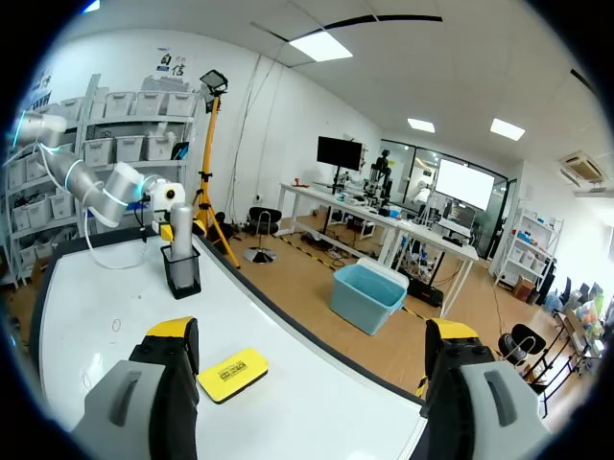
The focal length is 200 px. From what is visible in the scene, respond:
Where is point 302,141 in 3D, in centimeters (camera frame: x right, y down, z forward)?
(-16.3, -161.5, 323.5)

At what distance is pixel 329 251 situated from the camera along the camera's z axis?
8.726 ft

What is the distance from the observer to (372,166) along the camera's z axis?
12.046 ft

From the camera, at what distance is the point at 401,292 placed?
145.3cm

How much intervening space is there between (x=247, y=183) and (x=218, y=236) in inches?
44.13

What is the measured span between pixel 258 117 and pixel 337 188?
155.4cm

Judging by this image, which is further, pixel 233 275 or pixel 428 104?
pixel 428 104

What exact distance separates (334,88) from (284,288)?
3.616 metres

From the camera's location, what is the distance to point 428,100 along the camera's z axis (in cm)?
242.6

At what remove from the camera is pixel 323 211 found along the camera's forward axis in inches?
166.55

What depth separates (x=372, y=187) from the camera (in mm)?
2980

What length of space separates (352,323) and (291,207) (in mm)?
2524

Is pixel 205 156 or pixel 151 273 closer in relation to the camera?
pixel 151 273

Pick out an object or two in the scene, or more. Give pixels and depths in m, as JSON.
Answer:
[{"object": "eraser", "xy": [232, 375], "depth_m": 0.221}]

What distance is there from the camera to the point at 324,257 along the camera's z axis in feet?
8.179

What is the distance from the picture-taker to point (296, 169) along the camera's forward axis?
3362 mm

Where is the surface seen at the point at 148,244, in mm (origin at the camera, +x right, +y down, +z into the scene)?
(-547, 34, 511)

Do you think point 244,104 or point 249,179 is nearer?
point 244,104
